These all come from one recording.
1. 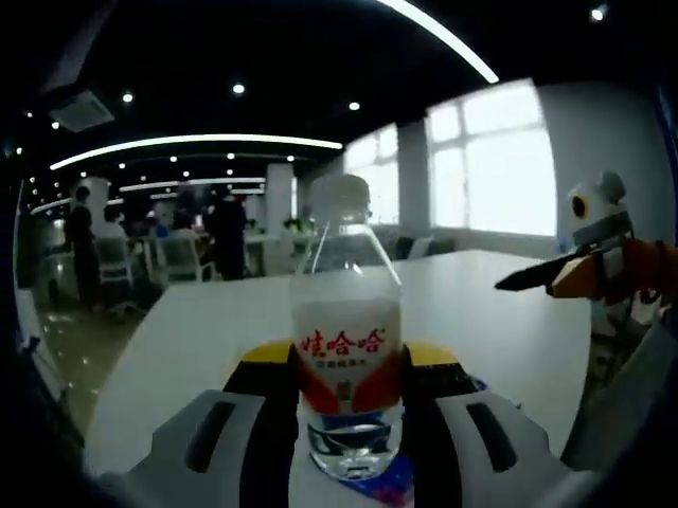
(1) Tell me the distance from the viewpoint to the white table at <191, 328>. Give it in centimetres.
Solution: 47.6cm
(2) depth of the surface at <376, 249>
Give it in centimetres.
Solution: 10.2cm
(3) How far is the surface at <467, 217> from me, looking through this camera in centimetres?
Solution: 244.7cm
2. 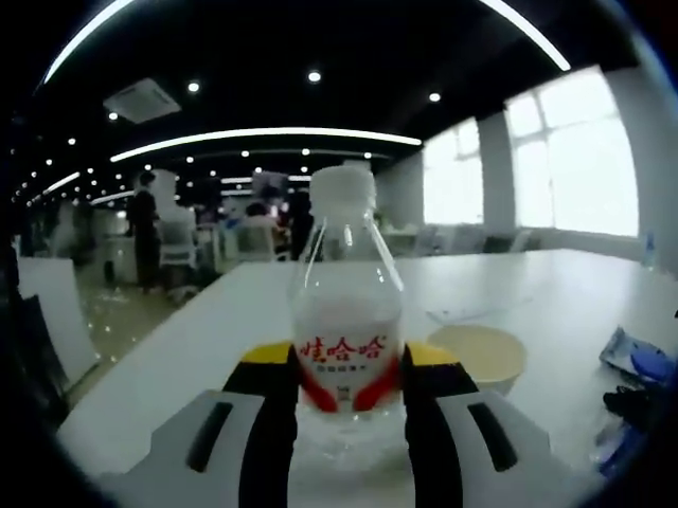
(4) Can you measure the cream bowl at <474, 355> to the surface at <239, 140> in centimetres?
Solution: 516.4cm
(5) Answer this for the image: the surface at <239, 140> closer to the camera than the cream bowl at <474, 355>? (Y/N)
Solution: N
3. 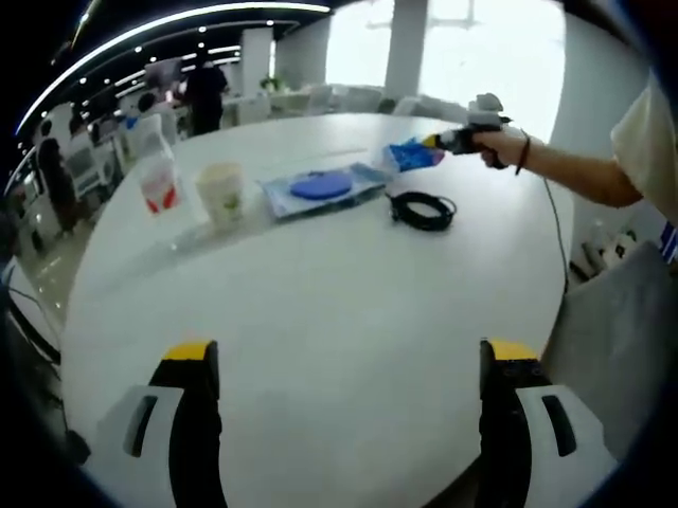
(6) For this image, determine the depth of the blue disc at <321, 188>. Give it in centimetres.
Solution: 35.2cm
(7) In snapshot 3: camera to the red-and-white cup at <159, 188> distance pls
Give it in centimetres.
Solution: 18.1cm
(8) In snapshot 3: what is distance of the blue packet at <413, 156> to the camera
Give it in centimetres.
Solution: 42.0cm
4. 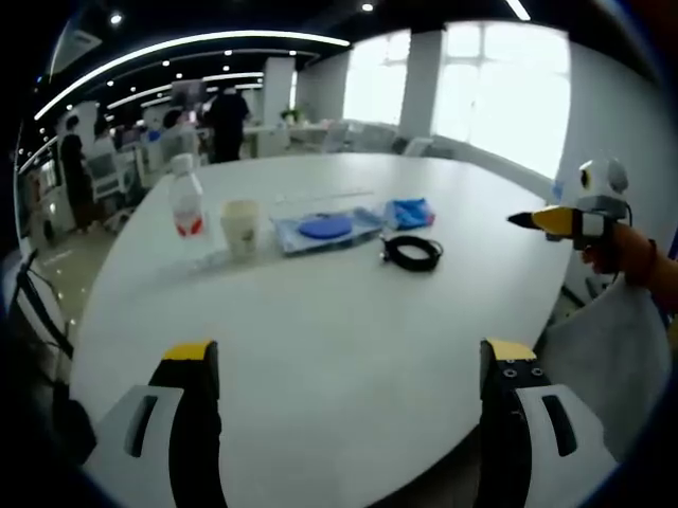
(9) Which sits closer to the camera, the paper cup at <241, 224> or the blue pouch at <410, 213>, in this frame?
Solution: the paper cup
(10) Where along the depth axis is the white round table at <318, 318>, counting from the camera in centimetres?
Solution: 26.1cm
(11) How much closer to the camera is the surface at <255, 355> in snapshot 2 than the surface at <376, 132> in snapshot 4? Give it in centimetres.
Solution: 241.0cm
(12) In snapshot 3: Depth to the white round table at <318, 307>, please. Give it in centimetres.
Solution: 20.4cm
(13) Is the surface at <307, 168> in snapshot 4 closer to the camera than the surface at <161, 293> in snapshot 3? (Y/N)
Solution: N
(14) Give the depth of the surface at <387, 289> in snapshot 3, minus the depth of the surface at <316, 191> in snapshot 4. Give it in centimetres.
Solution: -40.7cm
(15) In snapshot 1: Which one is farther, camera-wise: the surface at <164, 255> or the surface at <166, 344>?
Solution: the surface at <164, 255>
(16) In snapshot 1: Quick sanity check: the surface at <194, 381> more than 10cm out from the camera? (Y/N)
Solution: Y
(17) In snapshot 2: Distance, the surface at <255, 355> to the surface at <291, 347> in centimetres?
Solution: 1.9cm
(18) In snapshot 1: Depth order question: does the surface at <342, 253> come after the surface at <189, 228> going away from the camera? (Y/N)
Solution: N
